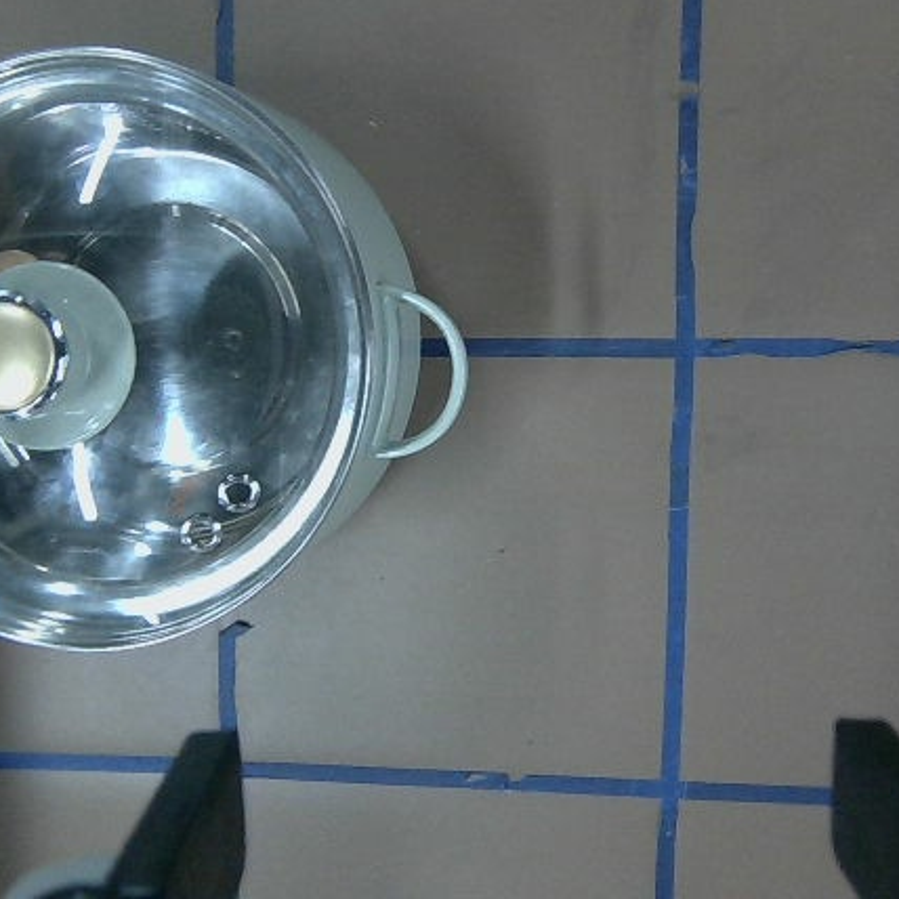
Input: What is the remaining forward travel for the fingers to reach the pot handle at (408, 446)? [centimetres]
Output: That'd be 24.7 cm.
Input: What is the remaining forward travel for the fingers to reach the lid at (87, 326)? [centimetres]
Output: That'd be 20.3 cm.
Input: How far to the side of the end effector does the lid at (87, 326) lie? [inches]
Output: Something like 5.8 in to the left.
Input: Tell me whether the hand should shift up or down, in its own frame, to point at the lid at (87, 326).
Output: Move up.
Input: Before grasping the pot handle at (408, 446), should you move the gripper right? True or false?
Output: False
